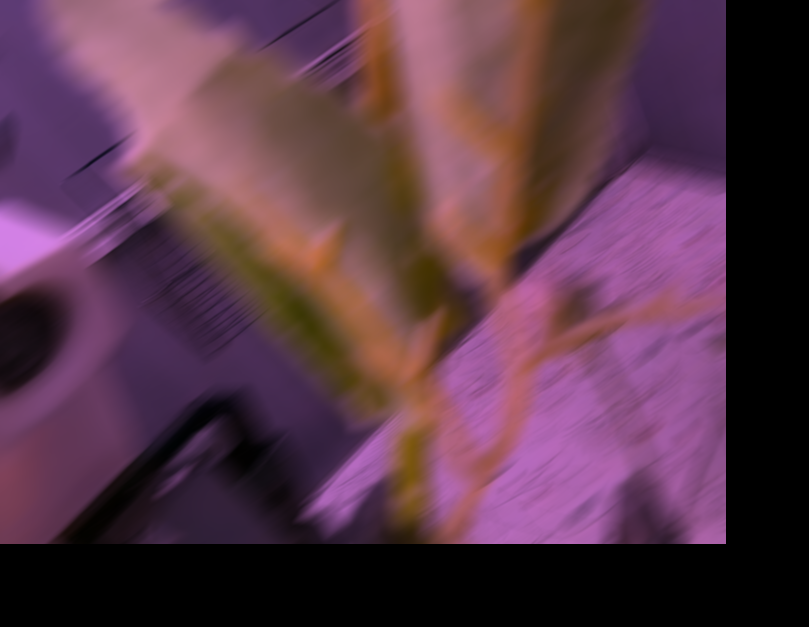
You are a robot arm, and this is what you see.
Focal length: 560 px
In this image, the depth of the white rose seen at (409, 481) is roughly 81 millimeters.
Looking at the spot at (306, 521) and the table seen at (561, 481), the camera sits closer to the spot at (306, 521).
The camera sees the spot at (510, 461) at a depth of 606 millimeters.
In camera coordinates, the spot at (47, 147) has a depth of 589 millimeters.
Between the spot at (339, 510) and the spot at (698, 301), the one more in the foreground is the spot at (698, 301).
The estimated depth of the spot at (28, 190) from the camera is 596 millimeters.
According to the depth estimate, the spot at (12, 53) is 557 millimeters from the camera.
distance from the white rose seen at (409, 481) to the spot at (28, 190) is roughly 603 millimeters
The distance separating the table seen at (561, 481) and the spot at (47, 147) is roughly 564 millimeters.
